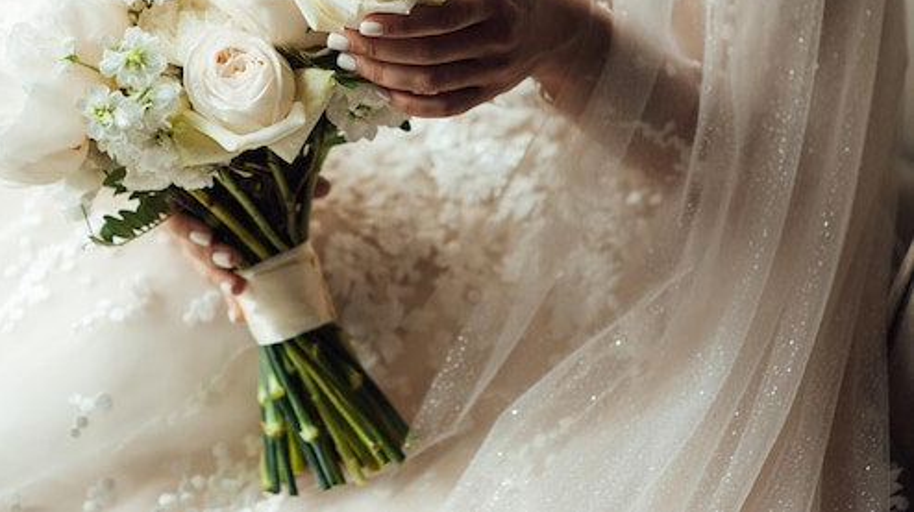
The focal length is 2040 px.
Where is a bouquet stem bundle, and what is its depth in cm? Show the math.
Pixel: (309, 361)
Edges: (243, 154), (343, 483)
Span in the image = √((343 − 243)² + (483 − 154)²) = 344 px
Actual span ≈ 21.4 cm
Depth = focal length × actual span / span in the image = 2040 × 21.4 / 344 = 126.9 cm
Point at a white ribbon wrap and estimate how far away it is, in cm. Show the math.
Pixel: (285, 296)
Edges: (254, 337), (317, 256)
Span in the image = √((317 − 254)² + (337 − 256)²) = 103 px
Actual span ≈ 6.4 cm
Depth = focal length × actual span / span in the image = 2040 × 6.4 / 103 = 126.8 cm
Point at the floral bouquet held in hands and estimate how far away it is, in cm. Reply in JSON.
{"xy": [198, 73], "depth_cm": 110.9}
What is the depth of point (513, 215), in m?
1.367
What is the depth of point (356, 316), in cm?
135.3
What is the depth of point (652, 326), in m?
1.254
